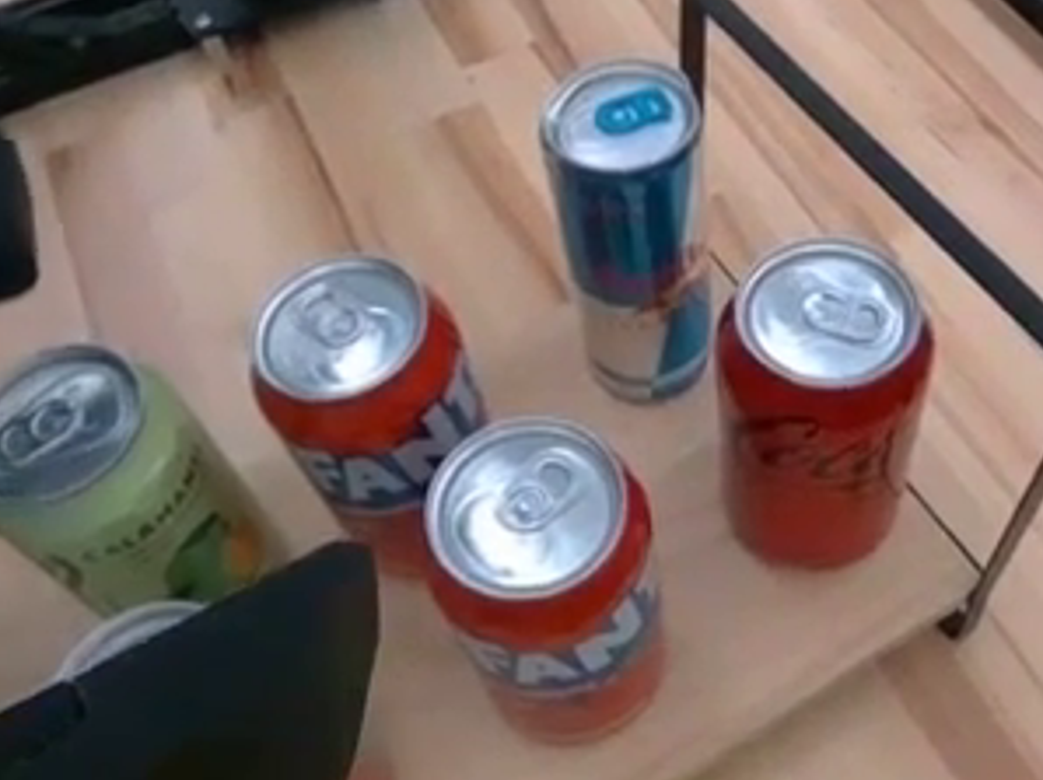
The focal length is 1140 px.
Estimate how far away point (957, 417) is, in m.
0.504
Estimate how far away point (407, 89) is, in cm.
64.5
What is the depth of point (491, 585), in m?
0.295
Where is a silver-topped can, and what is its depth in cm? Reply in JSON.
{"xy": [103, 484], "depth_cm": 32.6}
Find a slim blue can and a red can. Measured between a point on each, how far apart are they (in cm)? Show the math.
Slim blue can: at (624, 120), depth ≈ 37.0 cm
Red can: at (827, 330), depth ≈ 33.0 cm
Difference across the image ≈ 9.2 cm
Depth difference = 37.0 - 33.0 = 4.0 cm
Straight-line distance = sqrt(difference across the image^2 + depth difference^2) = sqrt(9.2^2 + 4.0^2) = 10.0 cm
